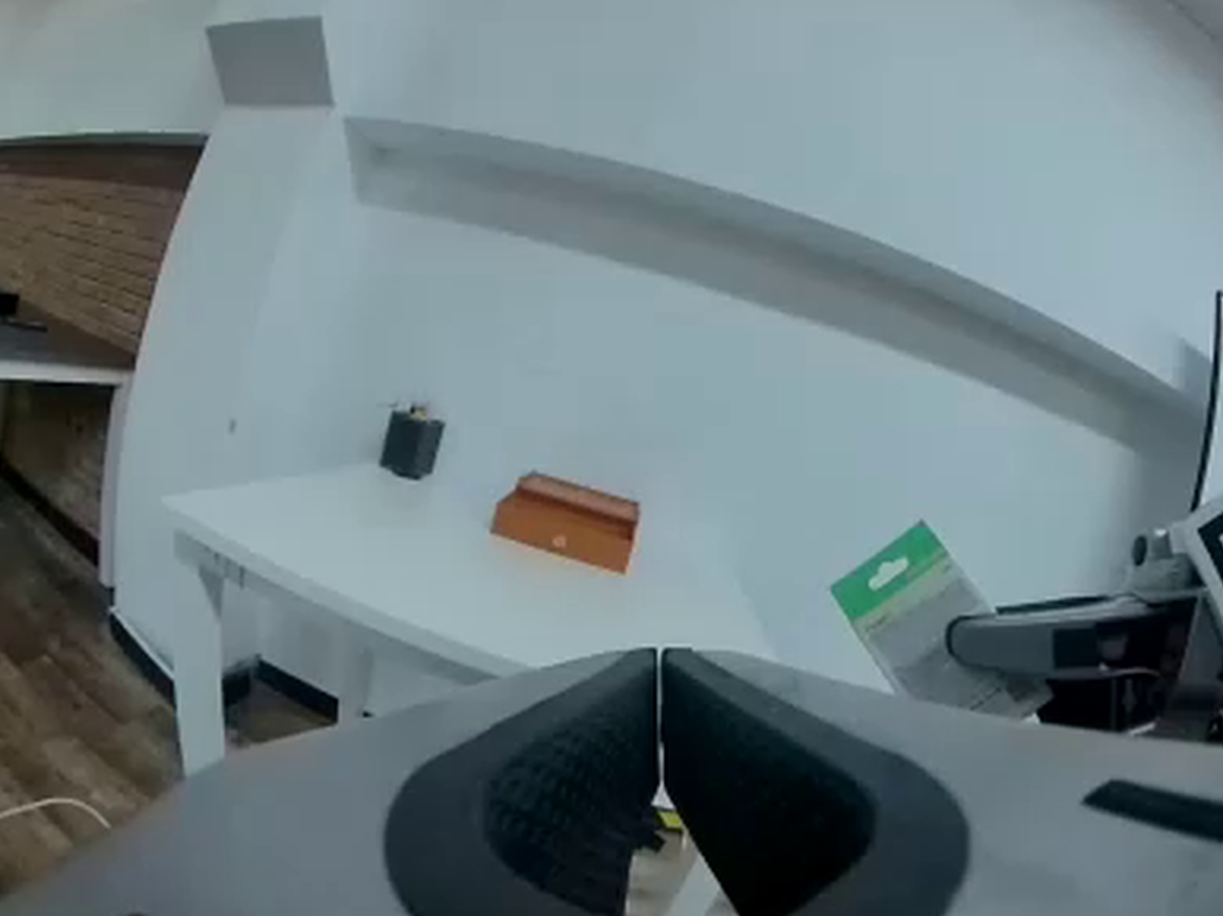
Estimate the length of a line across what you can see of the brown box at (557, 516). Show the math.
Physical size ~ 25.3 cm
Edge pixels: (502, 500), (633, 539)
Size in pixels = sqrt((633 - 502)**2 + (539 - 500)**2) = 137 px
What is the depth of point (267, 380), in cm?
92.6
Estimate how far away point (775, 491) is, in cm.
107.8
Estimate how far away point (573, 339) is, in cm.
106.3
